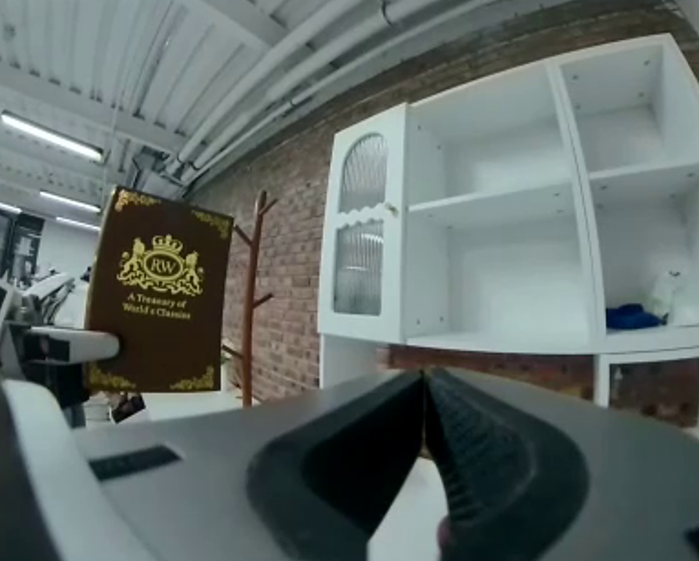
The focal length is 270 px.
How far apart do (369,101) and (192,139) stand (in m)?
1.629

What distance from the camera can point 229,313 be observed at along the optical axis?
2080 mm

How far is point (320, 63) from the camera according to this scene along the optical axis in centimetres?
118.1

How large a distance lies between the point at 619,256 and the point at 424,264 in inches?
19.55

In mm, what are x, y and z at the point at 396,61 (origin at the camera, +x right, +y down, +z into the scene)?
(192, -1136, 1155)

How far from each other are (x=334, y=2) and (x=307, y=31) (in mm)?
205

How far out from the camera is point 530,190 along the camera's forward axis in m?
0.447

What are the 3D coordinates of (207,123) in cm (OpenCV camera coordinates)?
(-110.6, -109.1, 181.6)

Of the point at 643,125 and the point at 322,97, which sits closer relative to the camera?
the point at 643,125

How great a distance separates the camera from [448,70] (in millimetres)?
936

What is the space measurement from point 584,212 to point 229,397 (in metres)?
1.915

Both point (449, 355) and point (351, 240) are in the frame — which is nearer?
point (351, 240)

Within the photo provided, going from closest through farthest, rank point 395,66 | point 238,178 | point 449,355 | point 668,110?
1. point 668,110
2. point 449,355
3. point 395,66
4. point 238,178

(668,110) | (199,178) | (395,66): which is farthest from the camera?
(199,178)

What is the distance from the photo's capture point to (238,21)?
1136 millimetres

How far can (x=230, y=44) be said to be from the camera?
147.0 cm

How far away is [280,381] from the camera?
1.540 metres

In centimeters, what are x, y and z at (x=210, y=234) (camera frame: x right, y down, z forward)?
(-18.5, -5.5, 36.1)

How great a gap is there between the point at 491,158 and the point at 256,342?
5.370 feet

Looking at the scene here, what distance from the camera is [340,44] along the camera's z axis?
1.047m

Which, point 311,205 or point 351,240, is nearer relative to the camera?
point 351,240

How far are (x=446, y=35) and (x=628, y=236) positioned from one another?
48.02 inches

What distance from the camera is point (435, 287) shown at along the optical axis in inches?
28.90
